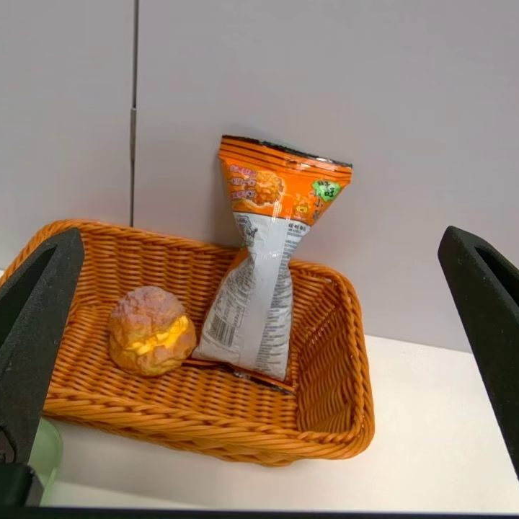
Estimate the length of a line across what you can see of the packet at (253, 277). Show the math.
True span ≈ 18.6 cm
Edges: (230, 363), (288, 148)
Apparent span = √((288 − 230)² + (363 − 148)²) = 223 px
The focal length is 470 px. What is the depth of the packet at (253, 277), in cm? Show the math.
Depth = focal length × true span / apparent span = 470 × 18.6 / 223 = 39.2 cm
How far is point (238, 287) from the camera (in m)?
0.378
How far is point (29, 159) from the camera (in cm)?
41.7
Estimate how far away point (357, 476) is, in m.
0.382
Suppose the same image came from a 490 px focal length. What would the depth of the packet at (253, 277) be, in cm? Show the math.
Depth = focal length × true span / apparent span = 490 × 18.6 / 223 = 40.9 cm
